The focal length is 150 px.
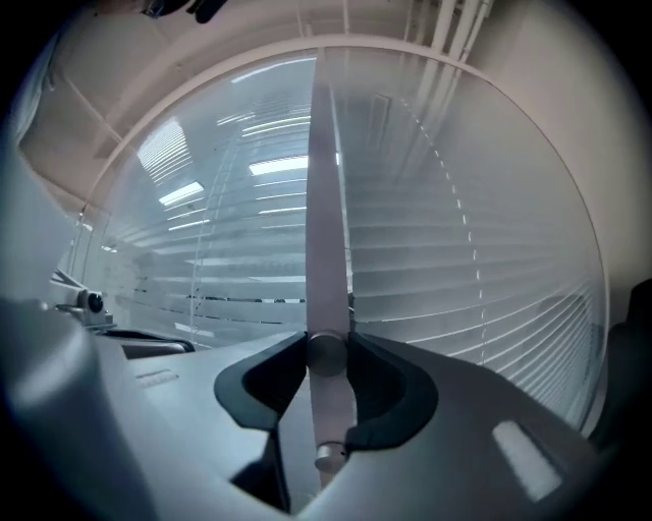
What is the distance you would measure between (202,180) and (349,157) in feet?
0.855

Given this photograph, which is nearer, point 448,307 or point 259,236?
point 448,307

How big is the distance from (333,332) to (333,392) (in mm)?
51

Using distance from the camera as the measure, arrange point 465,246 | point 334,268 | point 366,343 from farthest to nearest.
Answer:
point 465,246
point 334,268
point 366,343

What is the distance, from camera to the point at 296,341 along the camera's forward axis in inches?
3.47

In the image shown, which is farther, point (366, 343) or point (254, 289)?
point (254, 289)

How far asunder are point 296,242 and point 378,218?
95mm

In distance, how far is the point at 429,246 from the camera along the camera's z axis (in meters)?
0.152

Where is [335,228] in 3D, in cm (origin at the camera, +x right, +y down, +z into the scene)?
(0.7, -2.2, 12.0)

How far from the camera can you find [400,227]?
159 millimetres

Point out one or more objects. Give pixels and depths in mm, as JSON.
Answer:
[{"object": "thin pale blind wand", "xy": [329, 396], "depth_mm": 94}]

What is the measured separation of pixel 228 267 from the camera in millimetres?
170

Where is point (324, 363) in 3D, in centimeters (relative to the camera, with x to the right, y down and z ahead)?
(-0.2, 7.5, 9.5)

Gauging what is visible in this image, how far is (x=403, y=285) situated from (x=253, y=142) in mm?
328

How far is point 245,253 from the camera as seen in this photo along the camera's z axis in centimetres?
17.2

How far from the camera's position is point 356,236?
0.522ft

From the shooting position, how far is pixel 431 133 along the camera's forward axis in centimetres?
19.9

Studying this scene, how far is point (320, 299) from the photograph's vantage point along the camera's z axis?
11.1 cm
